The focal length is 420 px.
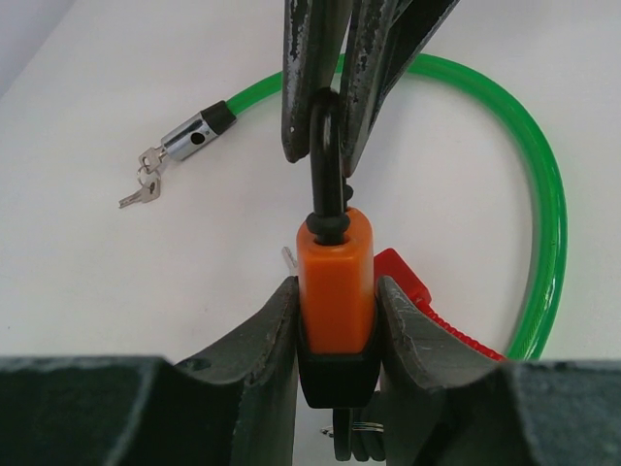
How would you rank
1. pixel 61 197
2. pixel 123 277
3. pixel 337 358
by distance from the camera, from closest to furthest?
pixel 337 358 < pixel 123 277 < pixel 61 197

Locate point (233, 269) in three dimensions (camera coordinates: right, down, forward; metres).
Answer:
(-0.047, 0.023, 0.266)

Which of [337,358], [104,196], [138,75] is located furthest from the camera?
[138,75]

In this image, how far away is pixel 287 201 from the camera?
27.2 cm

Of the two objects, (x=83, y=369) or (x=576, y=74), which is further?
(x=576, y=74)

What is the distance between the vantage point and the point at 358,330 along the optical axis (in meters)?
0.10

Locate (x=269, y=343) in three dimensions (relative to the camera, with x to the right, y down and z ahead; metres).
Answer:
(-0.008, 0.023, 0.087)

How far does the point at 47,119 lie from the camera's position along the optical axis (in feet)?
1.59

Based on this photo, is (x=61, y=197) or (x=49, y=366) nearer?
(x=49, y=366)

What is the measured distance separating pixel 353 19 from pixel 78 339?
0.957 ft

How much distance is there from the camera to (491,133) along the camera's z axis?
227 mm

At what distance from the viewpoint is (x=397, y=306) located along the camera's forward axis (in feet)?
0.36

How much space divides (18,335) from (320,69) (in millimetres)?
338

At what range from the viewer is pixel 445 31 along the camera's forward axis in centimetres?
28.1

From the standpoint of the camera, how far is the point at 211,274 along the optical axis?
272 millimetres

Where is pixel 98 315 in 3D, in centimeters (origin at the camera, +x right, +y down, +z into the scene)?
(-14.5, 5.7, 30.0)

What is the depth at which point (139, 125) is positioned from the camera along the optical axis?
0.40 m

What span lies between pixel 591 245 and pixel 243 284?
18.7 centimetres

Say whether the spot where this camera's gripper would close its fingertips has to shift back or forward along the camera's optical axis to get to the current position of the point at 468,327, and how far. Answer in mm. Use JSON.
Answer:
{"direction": "forward", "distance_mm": 38}

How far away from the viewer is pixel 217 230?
11.33 inches

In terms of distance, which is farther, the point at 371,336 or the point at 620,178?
the point at 620,178

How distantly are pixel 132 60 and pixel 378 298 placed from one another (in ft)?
1.50

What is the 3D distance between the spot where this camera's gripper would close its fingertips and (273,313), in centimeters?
4.8

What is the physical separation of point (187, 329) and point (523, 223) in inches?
7.86

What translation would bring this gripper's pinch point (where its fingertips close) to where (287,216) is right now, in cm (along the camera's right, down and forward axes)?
(-2.5, -2.9, 11.8)

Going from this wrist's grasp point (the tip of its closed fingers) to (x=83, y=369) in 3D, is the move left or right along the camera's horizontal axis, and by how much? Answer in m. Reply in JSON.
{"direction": "left", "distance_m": 0.030}

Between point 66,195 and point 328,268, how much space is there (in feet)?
1.23
